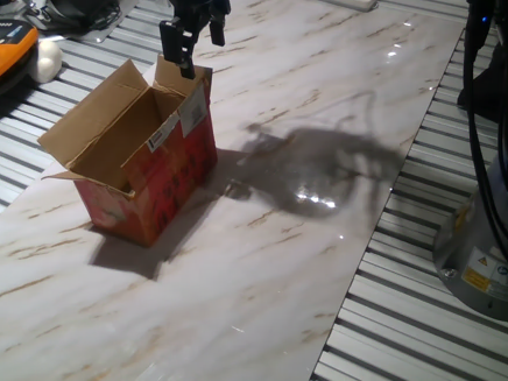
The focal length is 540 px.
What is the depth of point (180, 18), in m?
0.735
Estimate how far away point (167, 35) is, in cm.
73.2
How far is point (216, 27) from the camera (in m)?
0.837
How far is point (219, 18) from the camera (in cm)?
80.4
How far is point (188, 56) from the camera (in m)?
0.767
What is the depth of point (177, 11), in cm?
73.5
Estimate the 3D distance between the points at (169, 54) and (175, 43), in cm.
2.8
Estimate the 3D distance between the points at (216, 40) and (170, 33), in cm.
14.0
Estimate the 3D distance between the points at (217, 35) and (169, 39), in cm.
12.7
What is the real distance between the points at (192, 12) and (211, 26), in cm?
9.6
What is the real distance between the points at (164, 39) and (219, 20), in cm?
11.4
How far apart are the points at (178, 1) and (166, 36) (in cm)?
5.0
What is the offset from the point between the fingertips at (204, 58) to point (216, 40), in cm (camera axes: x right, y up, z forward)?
1.6, 3.4, 2.1
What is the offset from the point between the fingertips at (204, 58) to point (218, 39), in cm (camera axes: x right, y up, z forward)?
2.0, 3.5, 1.7
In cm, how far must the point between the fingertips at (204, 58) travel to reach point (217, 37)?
4.4
